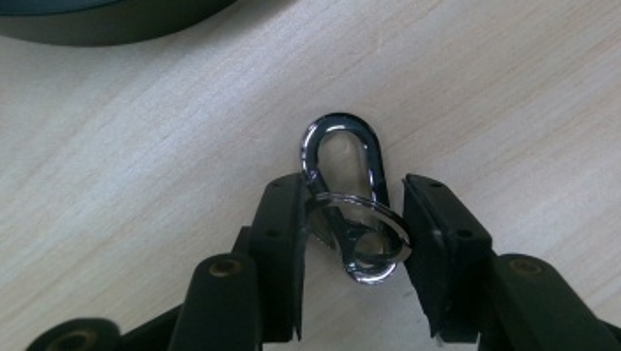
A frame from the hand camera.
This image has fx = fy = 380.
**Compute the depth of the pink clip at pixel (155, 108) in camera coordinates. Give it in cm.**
I can't tell, because I don't see any pink clip.

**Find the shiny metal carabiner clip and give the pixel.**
(344, 171)

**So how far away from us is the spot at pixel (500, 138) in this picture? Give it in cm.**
11.5 cm from the camera.

